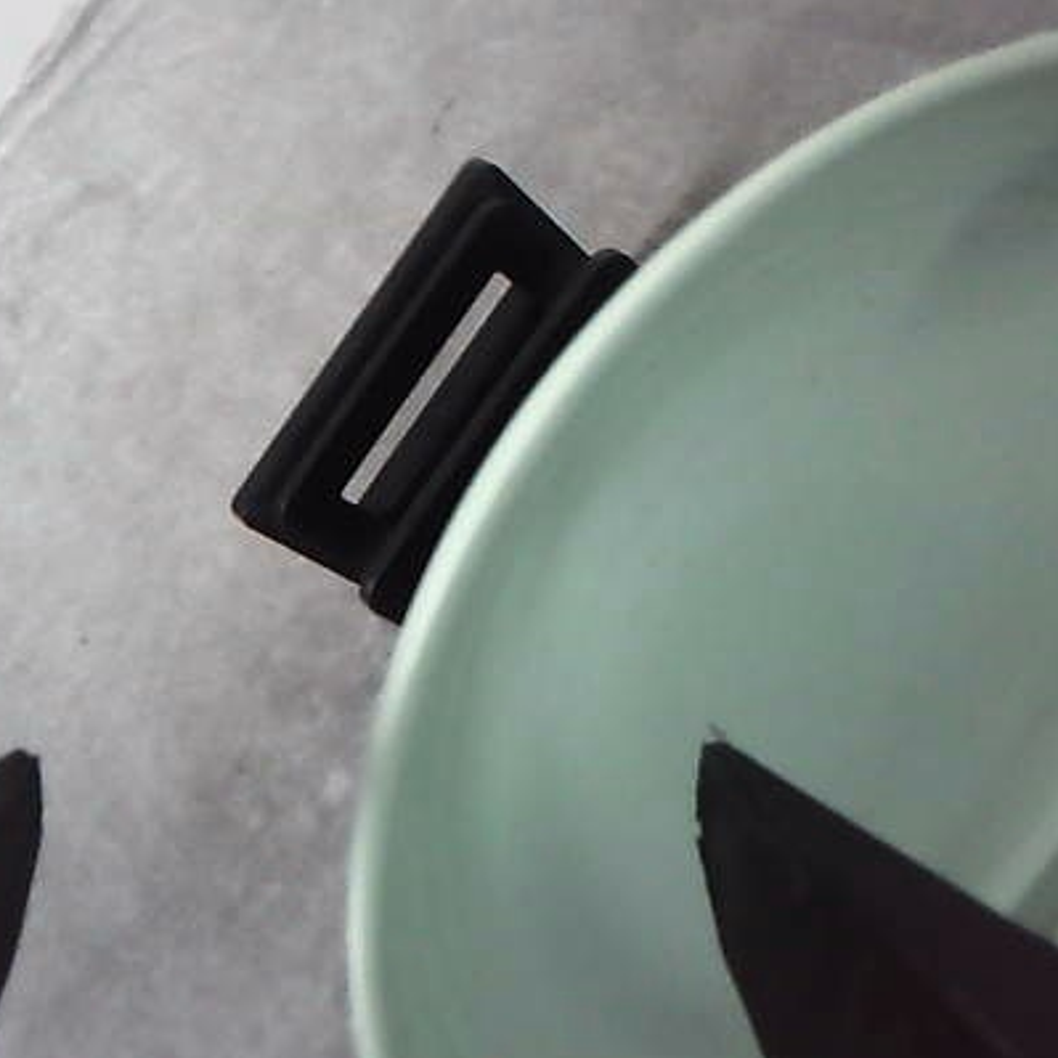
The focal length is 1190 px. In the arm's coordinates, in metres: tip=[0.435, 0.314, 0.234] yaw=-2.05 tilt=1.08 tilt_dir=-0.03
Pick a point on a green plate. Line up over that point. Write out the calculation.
Green plate: pixel (841, 505)
Spot straight below the gripper: (659, 903)
Gap right in the picture ≈ 0.037 m
Gap up in the picture ≈ 0.048 m
Picture right, in the arm's axes = (cos(yaw), sin(yaw)) = (cos(-2.05), sin(-2.05)) = (-0.461, -0.887)
Picture up, in the arm's axes = (-sin(yaw), cos(yaw)) = (0.887, -0.461)
Move = gap right × picture right + gap up × picture up = 0.037 × (-0.461, -0.887) + 0.048 × (0.887, -0.461) = (0.026, -0.055) m
Target = tip + move = (0.435, 0.314) + (0.026, -0.055) = (0.461, 0.259) m
Length of the move = √(0.026² + (-0.055)²) = 0.061 m
Lined up before the move (within 0.02 m)? 0.061 ≥ 0.02, so no
